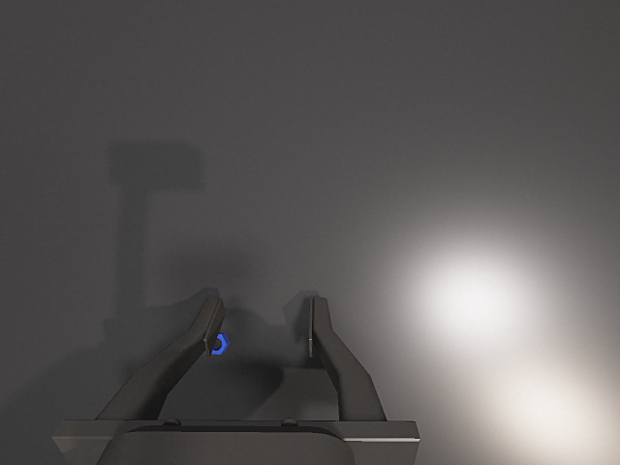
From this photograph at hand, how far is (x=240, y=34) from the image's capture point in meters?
0.20

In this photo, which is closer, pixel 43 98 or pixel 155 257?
pixel 155 257

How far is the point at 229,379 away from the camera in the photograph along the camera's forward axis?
16.5 centimetres

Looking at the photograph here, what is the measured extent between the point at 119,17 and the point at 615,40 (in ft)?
0.95

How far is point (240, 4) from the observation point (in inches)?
7.95

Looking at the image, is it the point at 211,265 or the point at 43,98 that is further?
the point at 43,98

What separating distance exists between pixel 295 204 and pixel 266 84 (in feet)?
0.25

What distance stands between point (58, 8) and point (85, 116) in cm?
8.6

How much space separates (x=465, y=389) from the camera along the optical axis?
0.15 metres

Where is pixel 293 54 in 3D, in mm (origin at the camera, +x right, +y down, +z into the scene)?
(-10, -105, 192)

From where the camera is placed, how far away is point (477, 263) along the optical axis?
0.526 feet

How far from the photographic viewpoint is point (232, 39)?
198mm

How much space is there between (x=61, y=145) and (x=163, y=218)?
8.5 cm

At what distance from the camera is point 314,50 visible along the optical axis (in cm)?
19.0

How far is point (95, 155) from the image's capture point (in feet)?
0.64

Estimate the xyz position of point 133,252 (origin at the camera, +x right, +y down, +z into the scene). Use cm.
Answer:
(-9.9, 1.1, 18.3)

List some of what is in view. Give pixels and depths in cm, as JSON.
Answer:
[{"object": "nut", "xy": [224, 344], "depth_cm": 16.3}]
